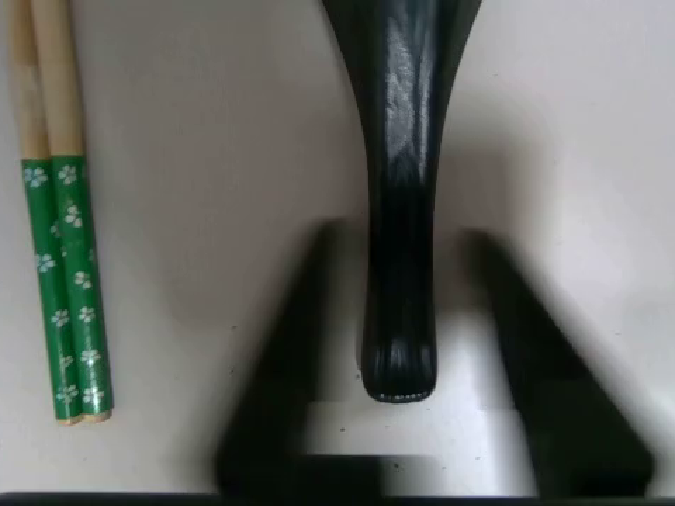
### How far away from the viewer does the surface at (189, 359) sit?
Roughly 146 mm.

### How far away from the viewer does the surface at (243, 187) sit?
Roughly 131 mm.

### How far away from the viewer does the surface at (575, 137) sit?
Roughly 126 mm.

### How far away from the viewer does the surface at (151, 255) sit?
Roughly 137 mm.

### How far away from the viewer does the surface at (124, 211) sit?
Roughly 133 mm.

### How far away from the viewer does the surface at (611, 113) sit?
Roughly 124 mm.

